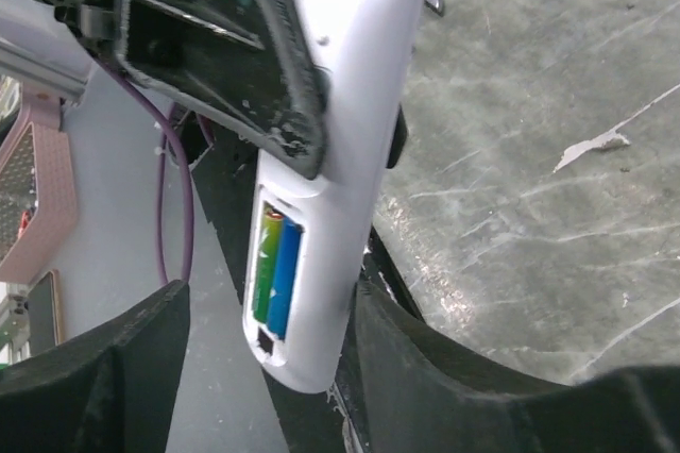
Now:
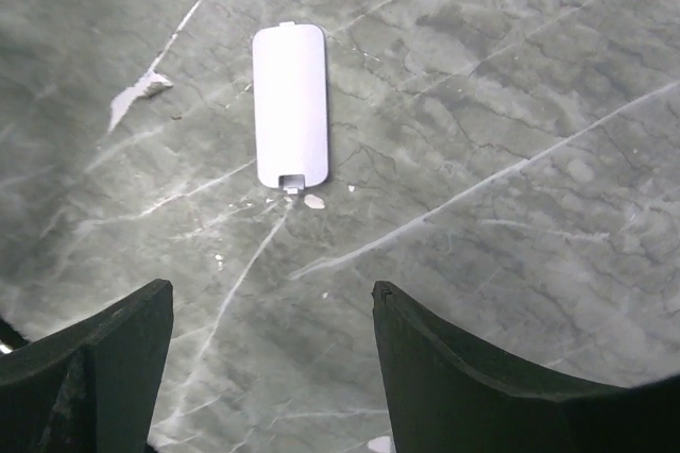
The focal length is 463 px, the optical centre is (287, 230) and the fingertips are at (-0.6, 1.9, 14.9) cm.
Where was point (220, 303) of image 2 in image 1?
[611, 336]
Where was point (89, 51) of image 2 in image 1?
[560, 110]
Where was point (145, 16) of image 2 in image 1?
[623, 89]
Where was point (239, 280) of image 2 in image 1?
[642, 322]
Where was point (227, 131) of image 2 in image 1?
[677, 190]
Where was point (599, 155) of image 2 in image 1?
out of view
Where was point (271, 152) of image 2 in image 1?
out of view
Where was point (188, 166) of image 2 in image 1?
[622, 211]
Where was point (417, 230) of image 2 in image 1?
out of view
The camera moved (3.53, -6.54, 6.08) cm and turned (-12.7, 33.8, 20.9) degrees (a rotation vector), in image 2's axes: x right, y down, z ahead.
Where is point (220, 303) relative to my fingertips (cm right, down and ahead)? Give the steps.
Match in image 1: (611, 336)
Lens distortion: small
Without the rotation = (611, 336) rotated by (12.7, -33.8, -20.9) degrees = (296, 167)
Shift in y = 167 - 303 = -136 px
Pixels from centre = 167 - 230 = -63 px
Depth = (focal length * move down - pixels from centre * move ahead) / shift = (463 * (-6.54) - (-63) * 6.08) / (-136) = (-3028.02 - (-383.04)) / (-136) = -2644.98 / (-136) = 19.4 cm
Right of the camera = (x - centre x) * depth / focal length = (220 - 287) * 19.4 / 463 = -2.8 cm
Down from the camera = (y - centre y) * depth / focal length = (303 - 230) * 19.4 / 463 = 3.1 cm
Offset = (right, down, depth) - fingertips = (-2.8, 3.1, 19.4) - (-0.6, 1.9, 14.9) = (-2.2, 1.2, 4.5) cm
Between the fingers? no
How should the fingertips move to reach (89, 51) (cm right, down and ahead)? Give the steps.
Match in image 1: (560, 110)
Lens distortion: small
Without the rotation = (560, 110) rotated by (12.7, -33.8, -20.9) degrees = (199, -27)
Shift in x = 199 - 89 = 110 px
Pixels from centre = 199 - 287 = -88 px
Depth = (focal length * move right - pixels from centre * move ahead) / shift = (463 * 3.53 - (-88) * 6.08) / 110 = (1634.39 - (-535.04)) / 110 = 2169.43 / 110 = 19.7 cm
Right of the camera ≈ -8.5 cm
Down from the camera ≈ -7.7 cm
Offset = (right, down, depth) - fingertips = (-8.5, -7.7, 19.7) - (-0.6, 1.9, 14.9) = (-7.9, -9.6, 4.8) cm
Between the fingers? no
